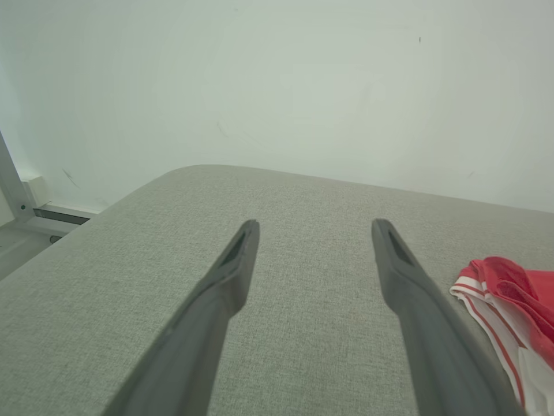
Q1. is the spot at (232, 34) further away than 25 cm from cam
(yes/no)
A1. yes

